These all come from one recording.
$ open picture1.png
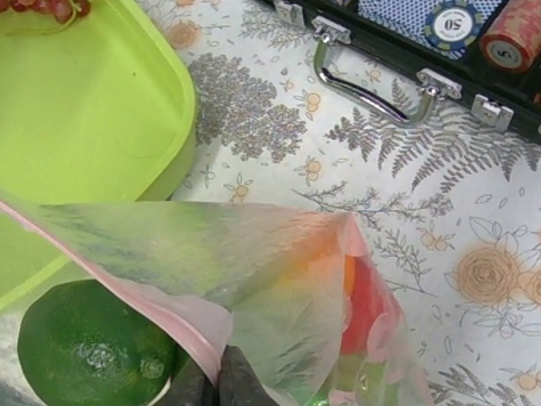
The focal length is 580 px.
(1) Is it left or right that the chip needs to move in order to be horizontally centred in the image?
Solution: left
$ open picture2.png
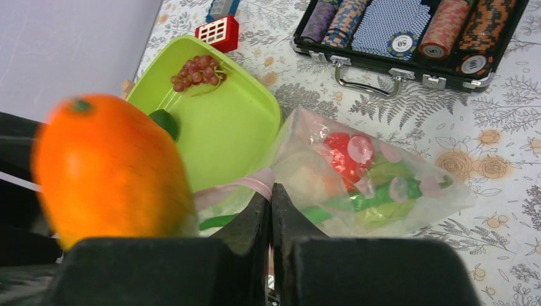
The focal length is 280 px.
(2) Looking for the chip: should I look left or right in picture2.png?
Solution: right
